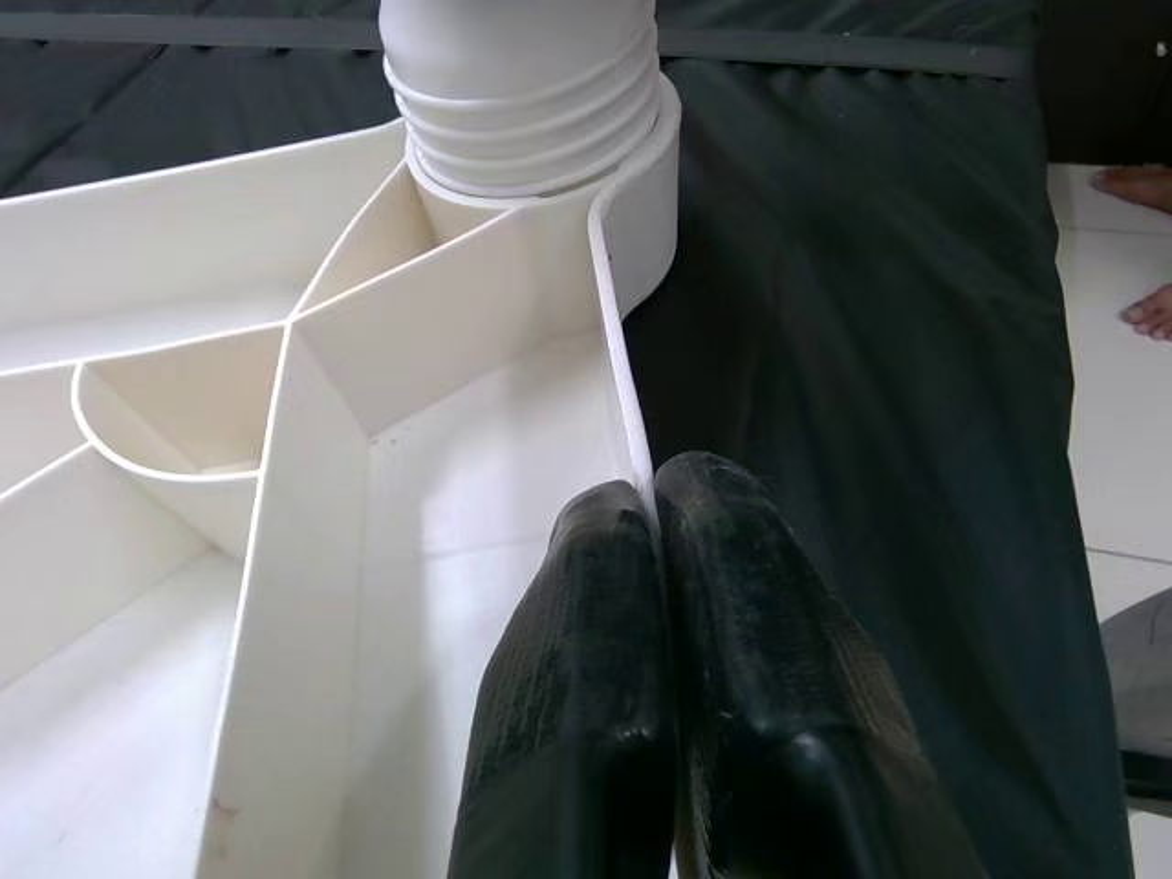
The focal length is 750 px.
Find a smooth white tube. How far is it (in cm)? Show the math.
Location: (526, 96)
Opposite edges: (398, 98), (658, 98)
Size in pixels = 658 − 398 = 260 px
Actual size ≈ 5.6 cm
Distance from the camera = focal length × actual size ÷ size in pixels = 750 × 5.6 ÷ 260 = 16.2 cm
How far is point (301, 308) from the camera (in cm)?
17.0
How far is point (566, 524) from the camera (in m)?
0.079
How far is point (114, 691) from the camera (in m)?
0.160
